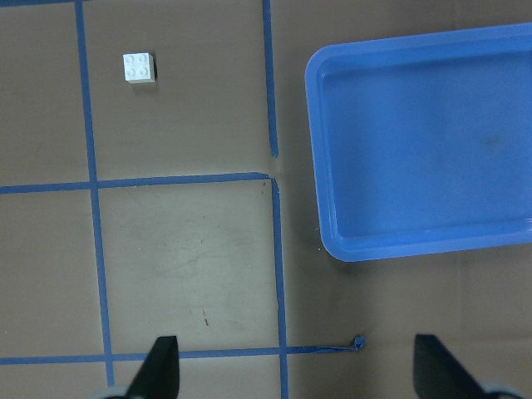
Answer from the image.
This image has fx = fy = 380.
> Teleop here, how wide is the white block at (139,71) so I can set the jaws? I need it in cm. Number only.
3.6
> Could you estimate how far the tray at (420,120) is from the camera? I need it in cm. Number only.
49.4
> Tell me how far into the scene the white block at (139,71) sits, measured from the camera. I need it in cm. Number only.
48.1
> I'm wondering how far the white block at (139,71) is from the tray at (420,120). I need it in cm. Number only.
36.2
